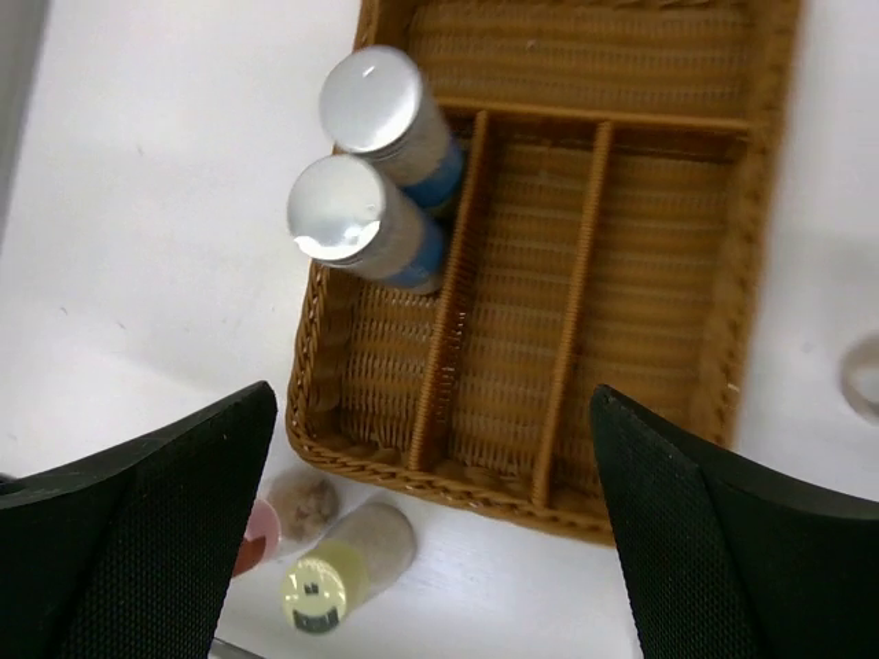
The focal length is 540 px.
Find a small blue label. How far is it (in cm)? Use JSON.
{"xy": [426, 264], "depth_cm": 35.5}
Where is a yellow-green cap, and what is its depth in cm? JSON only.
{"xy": [327, 582], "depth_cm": 32.7}
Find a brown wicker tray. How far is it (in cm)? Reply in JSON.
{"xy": [618, 122], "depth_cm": 34.5}
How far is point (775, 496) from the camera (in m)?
0.072
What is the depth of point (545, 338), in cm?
39.8
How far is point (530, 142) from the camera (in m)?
0.405
